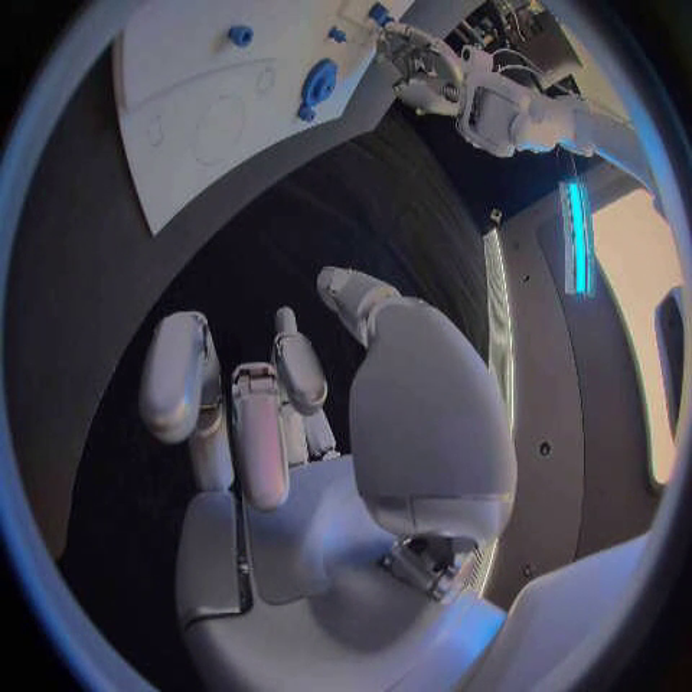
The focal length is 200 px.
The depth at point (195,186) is 5.7 in.
